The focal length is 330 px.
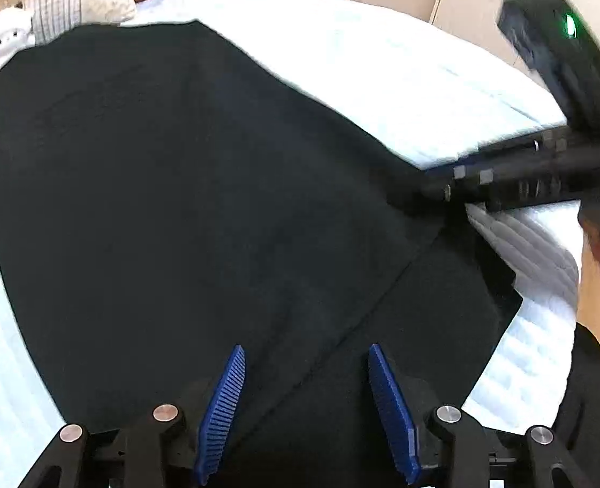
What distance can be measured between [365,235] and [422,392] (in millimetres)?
105

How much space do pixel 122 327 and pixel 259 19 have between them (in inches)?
21.55

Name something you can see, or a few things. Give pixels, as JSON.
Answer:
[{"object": "large black garment", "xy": [193, 201]}]

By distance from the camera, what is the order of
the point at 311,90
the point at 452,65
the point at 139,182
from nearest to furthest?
the point at 139,182, the point at 311,90, the point at 452,65

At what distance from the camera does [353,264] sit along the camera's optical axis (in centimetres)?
17.2

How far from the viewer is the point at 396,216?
189 mm

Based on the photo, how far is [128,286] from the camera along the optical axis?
0.512ft

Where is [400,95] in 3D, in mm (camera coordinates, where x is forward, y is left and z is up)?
(343, -115, 175)

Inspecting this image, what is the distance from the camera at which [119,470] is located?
0.200ft

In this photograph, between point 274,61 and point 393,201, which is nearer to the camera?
point 393,201

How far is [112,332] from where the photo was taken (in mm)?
142

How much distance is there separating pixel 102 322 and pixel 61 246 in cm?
6.4

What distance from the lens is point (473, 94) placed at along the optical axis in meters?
0.376

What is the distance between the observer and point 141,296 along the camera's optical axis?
0.154m

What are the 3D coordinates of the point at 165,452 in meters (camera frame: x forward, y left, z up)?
(0.063, 0.033, -0.050)

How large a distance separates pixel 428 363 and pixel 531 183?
9.8 centimetres

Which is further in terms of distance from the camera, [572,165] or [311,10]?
[311,10]

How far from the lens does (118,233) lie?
17.2 cm
